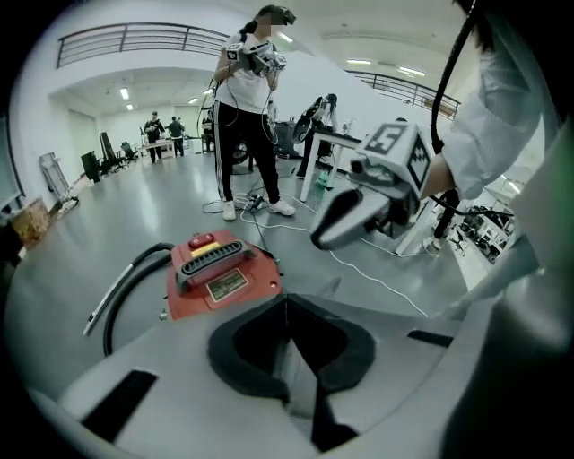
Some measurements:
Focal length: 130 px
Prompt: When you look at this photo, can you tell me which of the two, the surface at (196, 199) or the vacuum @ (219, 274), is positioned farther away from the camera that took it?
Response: the surface at (196, 199)

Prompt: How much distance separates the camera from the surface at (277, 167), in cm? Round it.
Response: about 279 centimetres

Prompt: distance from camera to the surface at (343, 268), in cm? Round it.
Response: about 86 centimetres

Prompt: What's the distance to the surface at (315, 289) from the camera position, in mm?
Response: about 714 millimetres

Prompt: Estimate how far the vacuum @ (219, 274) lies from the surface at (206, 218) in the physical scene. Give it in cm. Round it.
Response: about 103 centimetres

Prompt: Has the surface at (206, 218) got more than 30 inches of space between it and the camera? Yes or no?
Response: yes

